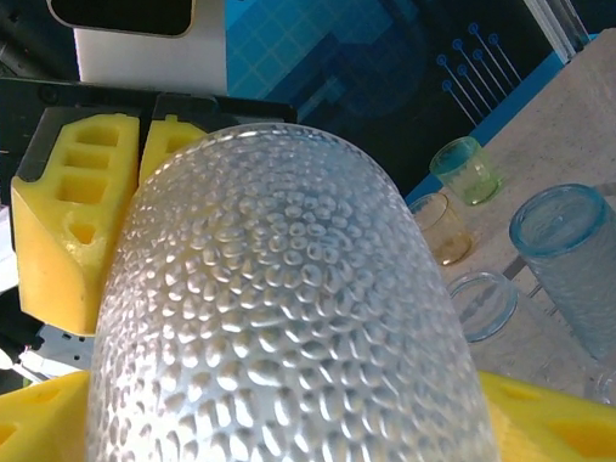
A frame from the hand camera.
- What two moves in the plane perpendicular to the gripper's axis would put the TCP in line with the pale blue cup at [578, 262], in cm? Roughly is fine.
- 20 centimetres right, 9 centimetres down
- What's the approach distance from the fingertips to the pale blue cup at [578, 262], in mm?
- 202 millimetres
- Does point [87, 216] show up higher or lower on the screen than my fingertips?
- higher
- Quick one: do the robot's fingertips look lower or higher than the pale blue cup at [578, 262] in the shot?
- lower
